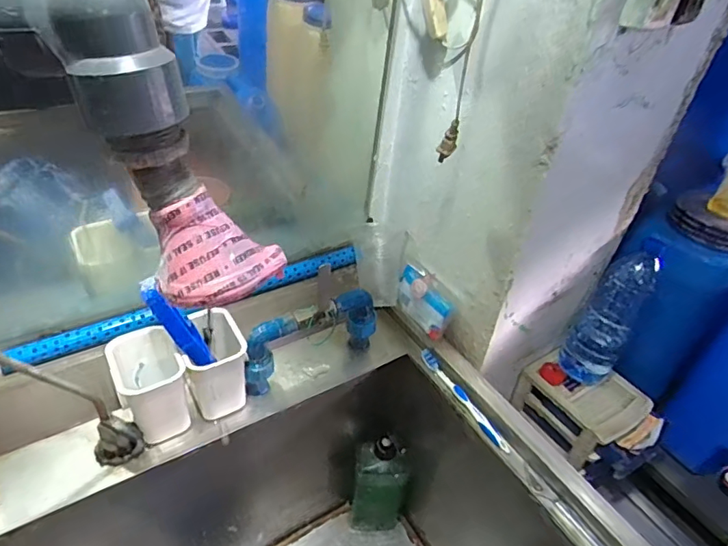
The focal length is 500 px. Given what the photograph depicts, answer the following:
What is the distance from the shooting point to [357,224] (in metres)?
0.802

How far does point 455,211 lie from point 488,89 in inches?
6.74

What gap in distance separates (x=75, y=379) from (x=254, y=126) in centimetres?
77.3

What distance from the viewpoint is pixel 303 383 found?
716mm

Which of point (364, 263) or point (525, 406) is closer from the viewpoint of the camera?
point (364, 263)

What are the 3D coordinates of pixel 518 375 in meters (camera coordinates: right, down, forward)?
(0.275, 0.182, 0.895)

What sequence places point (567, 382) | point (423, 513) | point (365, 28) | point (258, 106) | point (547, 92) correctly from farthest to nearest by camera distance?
point (258, 106) → point (423, 513) → point (567, 382) → point (365, 28) → point (547, 92)

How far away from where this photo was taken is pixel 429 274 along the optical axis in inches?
29.80

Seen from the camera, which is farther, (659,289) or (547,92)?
(659,289)

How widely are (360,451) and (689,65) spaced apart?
73.0 cm

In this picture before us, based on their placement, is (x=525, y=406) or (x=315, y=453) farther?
(x=315, y=453)

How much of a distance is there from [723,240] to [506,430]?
0.443 m

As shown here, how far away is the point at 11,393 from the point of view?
1.968ft

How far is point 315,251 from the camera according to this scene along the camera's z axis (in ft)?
2.644

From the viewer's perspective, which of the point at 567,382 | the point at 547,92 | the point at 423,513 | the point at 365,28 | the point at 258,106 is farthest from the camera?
the point at 258,106

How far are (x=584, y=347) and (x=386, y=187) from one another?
1.413ft

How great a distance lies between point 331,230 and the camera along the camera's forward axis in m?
0.815

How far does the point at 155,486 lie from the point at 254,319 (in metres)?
0.565

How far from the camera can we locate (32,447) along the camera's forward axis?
0.604 metres

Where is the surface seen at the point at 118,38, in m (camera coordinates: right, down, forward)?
(-0.105, -0.100, 0.215)

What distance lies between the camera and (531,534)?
91.1 cm

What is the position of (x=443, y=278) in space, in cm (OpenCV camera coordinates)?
(11.9, 0.8, 76.1)

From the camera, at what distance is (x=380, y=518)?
0.969 meters
